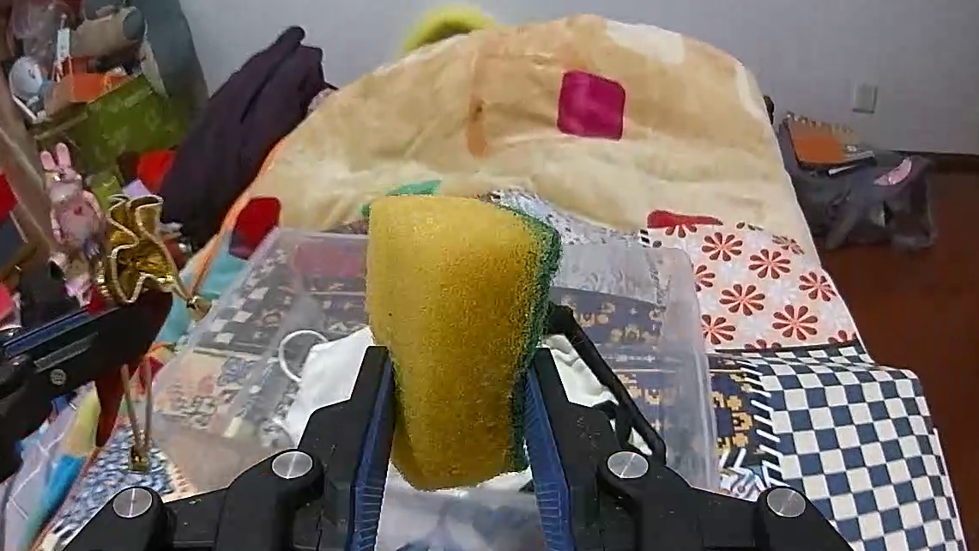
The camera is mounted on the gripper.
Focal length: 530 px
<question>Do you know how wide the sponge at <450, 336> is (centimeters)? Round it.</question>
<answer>4cm</answer>
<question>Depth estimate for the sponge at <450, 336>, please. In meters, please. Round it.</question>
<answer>0.10m</answer>
